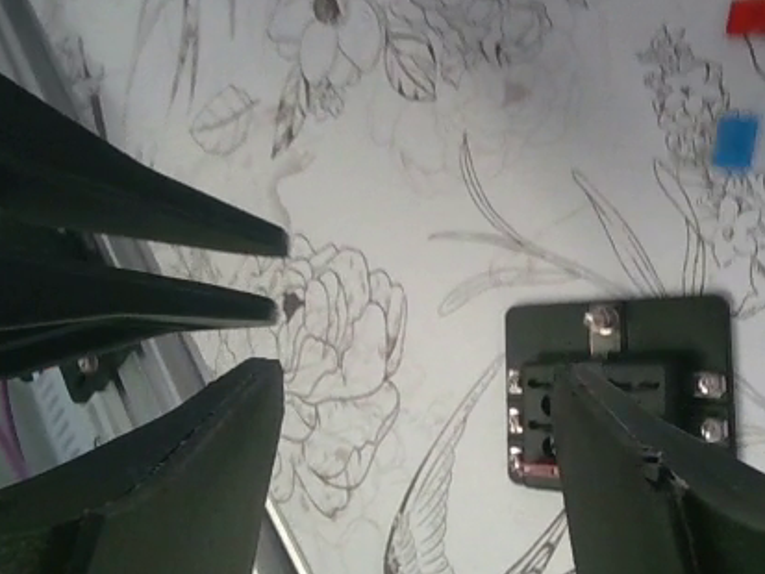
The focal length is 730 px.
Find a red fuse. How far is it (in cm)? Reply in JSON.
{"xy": [760, 15], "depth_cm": 24.7}
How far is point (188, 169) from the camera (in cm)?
43.2
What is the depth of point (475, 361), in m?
0.306
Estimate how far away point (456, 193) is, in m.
0.318
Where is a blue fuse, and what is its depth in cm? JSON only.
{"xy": [736, 141], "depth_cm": 25.0}
